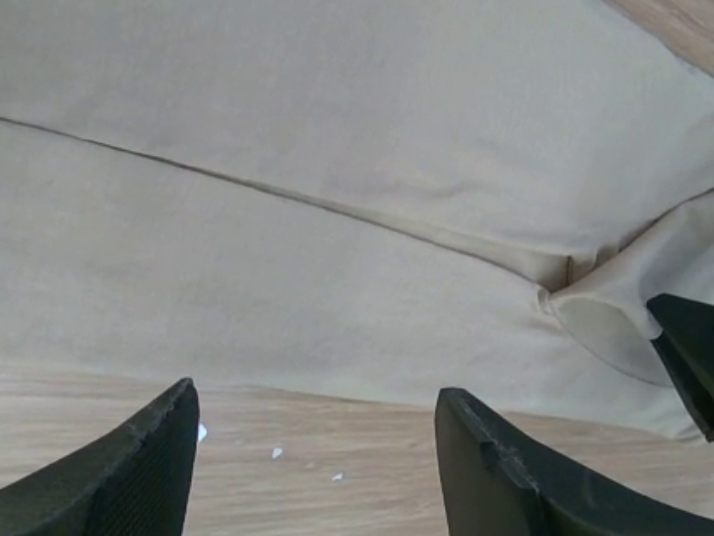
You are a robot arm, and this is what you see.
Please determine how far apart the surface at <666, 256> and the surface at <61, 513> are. roughly 433 millimetres
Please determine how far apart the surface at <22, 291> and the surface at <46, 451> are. roughly 69 millimetres
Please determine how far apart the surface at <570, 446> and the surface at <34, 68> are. roughly 410 millimetres
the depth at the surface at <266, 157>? roughly 271 millimetres
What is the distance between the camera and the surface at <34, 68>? roughly 216 millimetres
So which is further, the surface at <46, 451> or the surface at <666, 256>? the surface at <666, 256>
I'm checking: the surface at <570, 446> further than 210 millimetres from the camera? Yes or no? yes
